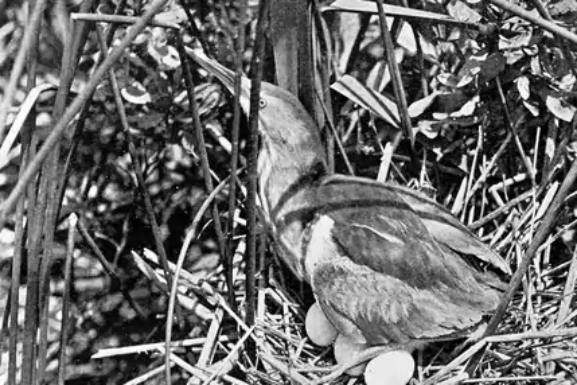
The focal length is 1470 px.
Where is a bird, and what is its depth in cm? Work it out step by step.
Location: (365, 236)
Edge pixels: (187, 50), (470, 333)
Size in pixels = sqrt((470 - 187)^2 + (333 - 50)^2) = 400 px
Real size: about 25.0 cm
Depth = focal length * real size / size in pixels = 1470 * 25.0 / 400 = 91.9 cm
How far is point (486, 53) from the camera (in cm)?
96.0
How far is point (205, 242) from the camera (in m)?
1.09
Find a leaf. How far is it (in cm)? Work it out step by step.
Location: (367, 98)
Edge pixels: (338, 80), (398, 119)
Size in pixels = sqrt((398 - 338)^2 + (119 - 80)^2) = 72 px
Real size: about 4.8 cm
Depth = focal length * real size / size in pixels = 1470 * 4.8 / 72 = 98.0 cm
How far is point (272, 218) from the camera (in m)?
0.97
